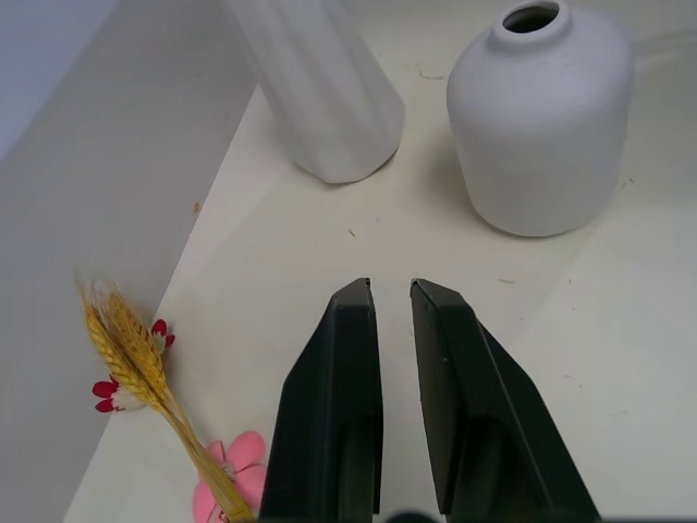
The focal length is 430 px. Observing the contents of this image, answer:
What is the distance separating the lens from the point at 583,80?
0.155 metres

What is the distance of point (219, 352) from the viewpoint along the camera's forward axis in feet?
0.867

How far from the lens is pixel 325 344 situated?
72mm

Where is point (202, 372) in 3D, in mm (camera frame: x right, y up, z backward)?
(-89, -66, -262)

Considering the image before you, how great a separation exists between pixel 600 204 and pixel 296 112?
17.2cm

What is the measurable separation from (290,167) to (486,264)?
173mm

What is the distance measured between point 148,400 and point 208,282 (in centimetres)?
8.7

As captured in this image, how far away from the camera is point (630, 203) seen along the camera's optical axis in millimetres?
207

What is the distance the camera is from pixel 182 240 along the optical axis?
13.15 inches

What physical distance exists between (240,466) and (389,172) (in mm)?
194

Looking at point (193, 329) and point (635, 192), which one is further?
point (193, 329)

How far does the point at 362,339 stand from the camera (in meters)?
0.072

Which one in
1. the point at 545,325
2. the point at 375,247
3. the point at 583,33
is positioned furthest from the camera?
the point at 375,247

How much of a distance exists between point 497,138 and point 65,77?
677mm

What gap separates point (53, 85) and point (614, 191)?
2.261 ft

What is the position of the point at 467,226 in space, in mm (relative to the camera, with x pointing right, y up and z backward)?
(66, 21, -238)

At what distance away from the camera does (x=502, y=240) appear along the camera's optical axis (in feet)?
0.741

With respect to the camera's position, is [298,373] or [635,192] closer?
[298,373]

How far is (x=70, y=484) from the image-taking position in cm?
25.9

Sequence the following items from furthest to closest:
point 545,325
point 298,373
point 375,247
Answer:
point 375,247
point 545,325
point 298,373

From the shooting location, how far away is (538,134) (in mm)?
167

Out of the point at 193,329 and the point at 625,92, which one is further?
the point at 193,329

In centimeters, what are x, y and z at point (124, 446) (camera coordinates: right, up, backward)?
(-13.5, -11.0, -25.6)
